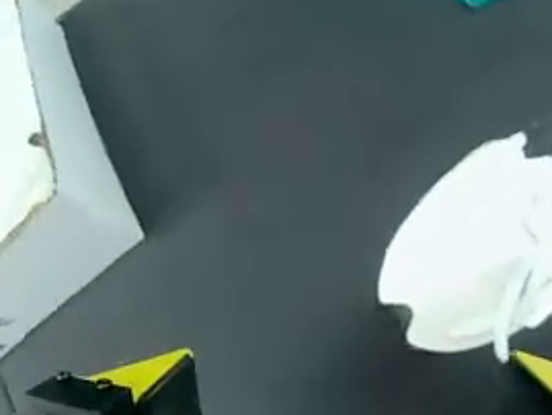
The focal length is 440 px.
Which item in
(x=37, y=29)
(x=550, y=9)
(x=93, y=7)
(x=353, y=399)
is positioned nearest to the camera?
(x=353, y=399)

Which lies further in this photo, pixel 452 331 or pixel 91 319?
pixel 91 319

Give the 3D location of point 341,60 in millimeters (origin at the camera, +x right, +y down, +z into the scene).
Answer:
(49, -115, 323)

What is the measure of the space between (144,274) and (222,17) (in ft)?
0.756

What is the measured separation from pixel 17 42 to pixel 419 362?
38.4cm

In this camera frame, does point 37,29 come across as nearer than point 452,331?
No

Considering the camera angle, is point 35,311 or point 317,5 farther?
point 317,5

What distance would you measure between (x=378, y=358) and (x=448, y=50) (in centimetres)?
23.6

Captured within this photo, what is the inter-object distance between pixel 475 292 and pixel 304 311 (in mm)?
116

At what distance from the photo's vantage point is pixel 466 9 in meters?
0.312

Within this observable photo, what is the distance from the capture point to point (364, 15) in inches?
13.05

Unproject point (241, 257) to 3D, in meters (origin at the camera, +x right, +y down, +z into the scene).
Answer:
(-0.024, 0.034, 0.297)

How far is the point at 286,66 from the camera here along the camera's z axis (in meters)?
0.333

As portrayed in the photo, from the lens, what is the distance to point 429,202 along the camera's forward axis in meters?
0.230

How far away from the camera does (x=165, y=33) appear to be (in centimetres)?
37.7

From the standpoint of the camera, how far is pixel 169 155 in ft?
1.097

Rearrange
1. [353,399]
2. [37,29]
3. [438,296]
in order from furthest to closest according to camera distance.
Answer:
[37,29] → [353,399] → [438,296]

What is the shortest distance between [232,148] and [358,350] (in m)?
0.169

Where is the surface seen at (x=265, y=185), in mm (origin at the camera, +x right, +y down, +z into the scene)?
(-7, -15, 307)

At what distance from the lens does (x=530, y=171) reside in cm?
19.8

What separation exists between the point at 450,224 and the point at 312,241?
10.1 cm

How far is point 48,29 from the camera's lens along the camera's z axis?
0.364m

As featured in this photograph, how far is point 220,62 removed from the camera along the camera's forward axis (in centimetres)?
35.0
